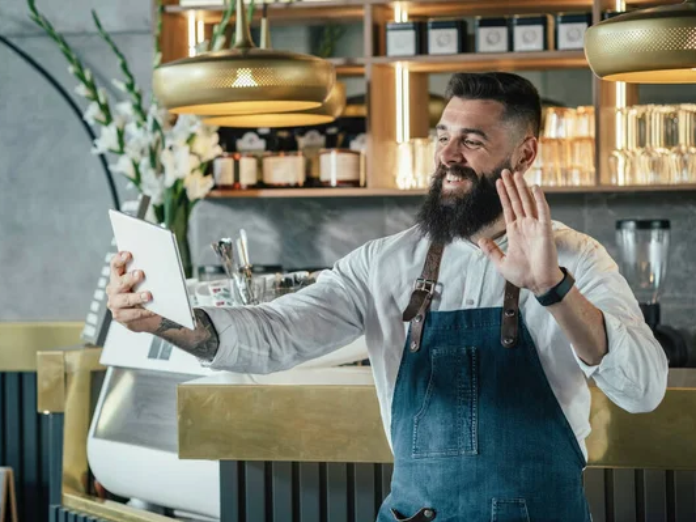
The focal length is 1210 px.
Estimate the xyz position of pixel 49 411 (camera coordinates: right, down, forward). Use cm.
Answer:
(-85, 43, 344)

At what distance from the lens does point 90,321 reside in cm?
373

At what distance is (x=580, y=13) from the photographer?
4138mm

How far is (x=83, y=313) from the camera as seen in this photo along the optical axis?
490 cm

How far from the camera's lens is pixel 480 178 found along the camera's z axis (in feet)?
6.91

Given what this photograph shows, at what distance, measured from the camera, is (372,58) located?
4.31 metres

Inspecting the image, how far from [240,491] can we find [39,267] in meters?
2.73

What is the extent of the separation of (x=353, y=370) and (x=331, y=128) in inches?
79.2

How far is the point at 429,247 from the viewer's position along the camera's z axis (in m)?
2.15

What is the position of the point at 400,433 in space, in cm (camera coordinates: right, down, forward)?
(9, 29, 205)

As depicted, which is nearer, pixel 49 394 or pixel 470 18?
pixel 49 394

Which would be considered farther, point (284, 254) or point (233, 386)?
point (284, 254)

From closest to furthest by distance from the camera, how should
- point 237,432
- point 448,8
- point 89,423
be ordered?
point 237,432, point 89,423, point 448,8

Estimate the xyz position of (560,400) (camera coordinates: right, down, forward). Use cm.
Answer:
(36, 23, 202)

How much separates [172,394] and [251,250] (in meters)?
1.78

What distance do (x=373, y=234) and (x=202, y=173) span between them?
0.77 m

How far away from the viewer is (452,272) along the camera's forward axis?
82.8 inches

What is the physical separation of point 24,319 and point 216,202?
0.96 meters

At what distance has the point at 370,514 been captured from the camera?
2.41 metres

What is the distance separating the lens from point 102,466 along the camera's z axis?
3131 mm

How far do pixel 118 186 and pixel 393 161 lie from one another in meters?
1.17

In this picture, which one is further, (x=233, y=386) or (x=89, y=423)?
(x=89, y=423)

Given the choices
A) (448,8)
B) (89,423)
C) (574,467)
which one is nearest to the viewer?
(574,467)
